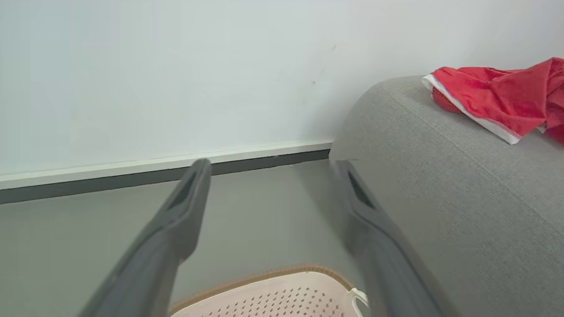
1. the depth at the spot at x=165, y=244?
About 7.9 centimeters from the camera.
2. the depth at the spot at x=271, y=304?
About 46.2 centimeters from the camera.
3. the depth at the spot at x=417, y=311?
About 6.3 centimeters from the camera.
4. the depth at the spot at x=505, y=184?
About 41.6 centimeters from the camera.
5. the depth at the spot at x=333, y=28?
About 61.7 centimeters from the camera.
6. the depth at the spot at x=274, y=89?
About 64.9 centimeters from the camera.
